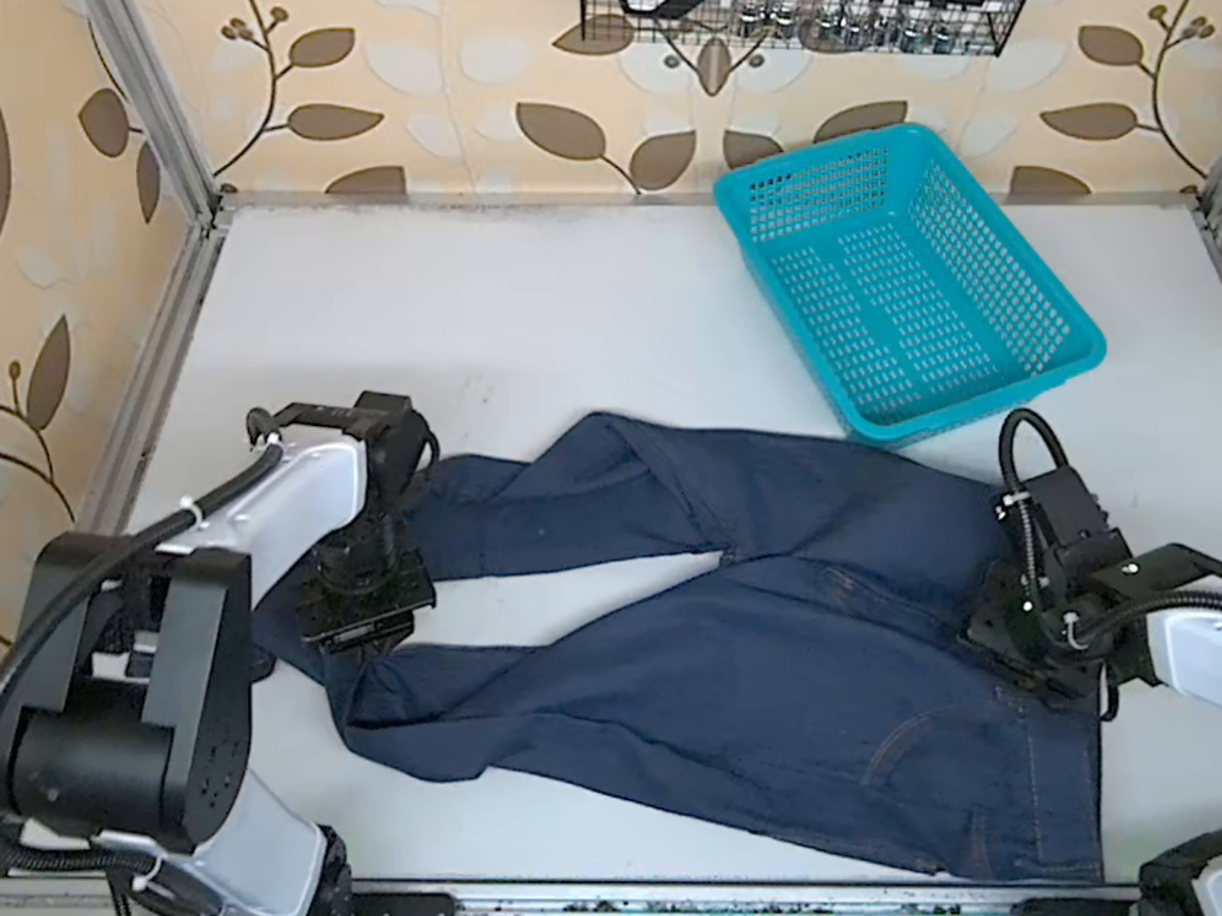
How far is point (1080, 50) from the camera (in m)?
1.112
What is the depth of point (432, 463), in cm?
81.4
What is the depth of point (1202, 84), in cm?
113.9
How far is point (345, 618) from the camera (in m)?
0.786
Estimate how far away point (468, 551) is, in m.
0.971
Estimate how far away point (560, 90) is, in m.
1.143
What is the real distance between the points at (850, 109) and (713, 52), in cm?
17.0
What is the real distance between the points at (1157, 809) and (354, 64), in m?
0.995
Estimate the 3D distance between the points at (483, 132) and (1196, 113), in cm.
78.6
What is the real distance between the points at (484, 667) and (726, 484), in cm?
26.3
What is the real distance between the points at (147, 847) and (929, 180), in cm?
93.2
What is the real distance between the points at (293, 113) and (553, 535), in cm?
56.5
